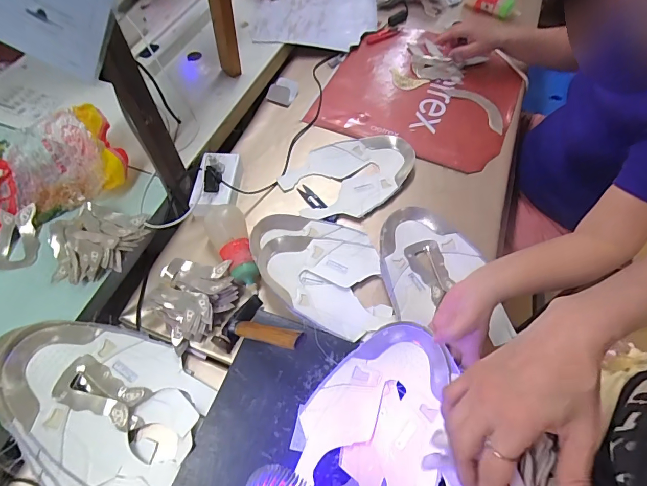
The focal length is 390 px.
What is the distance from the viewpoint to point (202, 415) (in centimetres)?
51.6

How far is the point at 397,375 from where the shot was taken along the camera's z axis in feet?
1.692

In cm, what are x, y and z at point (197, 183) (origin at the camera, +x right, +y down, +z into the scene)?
(-21.8, -10.3, 67.1)

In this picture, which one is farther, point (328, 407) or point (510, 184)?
point (510, 184)

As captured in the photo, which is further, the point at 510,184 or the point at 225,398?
the point at 510,184

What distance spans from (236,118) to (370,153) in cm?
28.3

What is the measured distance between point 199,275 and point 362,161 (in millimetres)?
374

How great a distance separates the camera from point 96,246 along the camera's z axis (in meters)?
0.590

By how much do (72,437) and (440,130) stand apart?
803 mm

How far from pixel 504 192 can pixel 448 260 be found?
0.187 metres

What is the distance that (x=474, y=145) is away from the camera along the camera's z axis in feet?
2.551

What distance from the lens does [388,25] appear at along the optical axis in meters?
0.987

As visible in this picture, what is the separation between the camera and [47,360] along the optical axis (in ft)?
1.651

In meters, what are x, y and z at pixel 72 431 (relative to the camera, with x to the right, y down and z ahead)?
(-0.313, 0.234, 0.484)

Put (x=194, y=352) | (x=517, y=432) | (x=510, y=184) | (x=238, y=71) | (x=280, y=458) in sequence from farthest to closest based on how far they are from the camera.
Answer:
1. (x=238, y=71)
2. (x=510, y=184)
3. (x=194, y=352)
4. (x=280, y=458)
5. (x=517, y=432)

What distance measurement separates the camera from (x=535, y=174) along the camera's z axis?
812 mm

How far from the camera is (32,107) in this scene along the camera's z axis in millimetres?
800

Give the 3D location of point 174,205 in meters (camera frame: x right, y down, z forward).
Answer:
(-0.268, -0.066, 0.696)

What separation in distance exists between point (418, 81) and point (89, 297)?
78.6 cm

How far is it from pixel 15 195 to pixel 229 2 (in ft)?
1.612

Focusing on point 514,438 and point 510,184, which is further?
point 510,184

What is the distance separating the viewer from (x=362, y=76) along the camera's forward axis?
2.942 ft

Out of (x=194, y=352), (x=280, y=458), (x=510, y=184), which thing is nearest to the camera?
(x=280, y=458)
